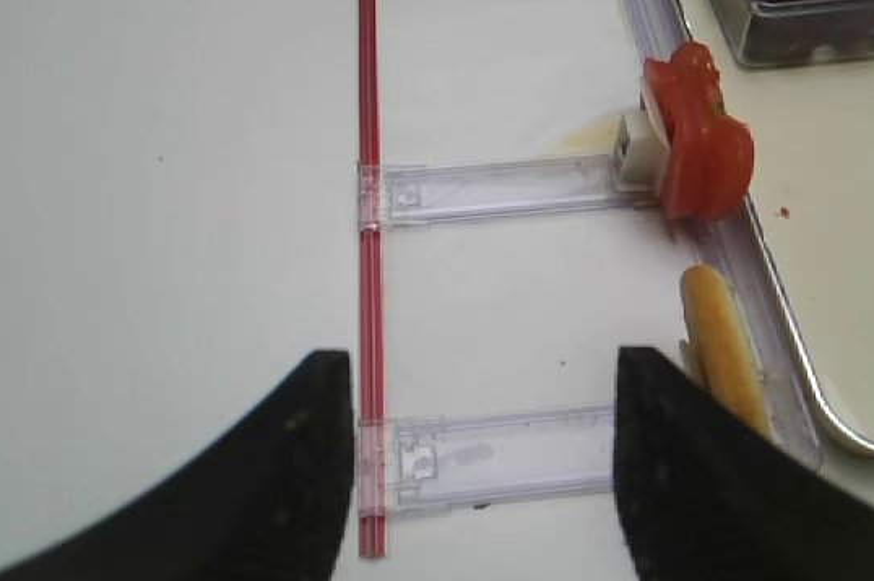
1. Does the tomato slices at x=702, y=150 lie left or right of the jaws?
right
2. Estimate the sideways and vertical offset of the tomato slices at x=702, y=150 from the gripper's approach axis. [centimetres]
10.1 to the right and 3.1 down
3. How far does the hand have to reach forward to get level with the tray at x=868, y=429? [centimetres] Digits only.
18.0
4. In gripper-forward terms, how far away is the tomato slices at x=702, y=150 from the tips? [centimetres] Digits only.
24.0
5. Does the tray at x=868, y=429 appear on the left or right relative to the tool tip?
right
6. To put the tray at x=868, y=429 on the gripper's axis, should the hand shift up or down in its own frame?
down
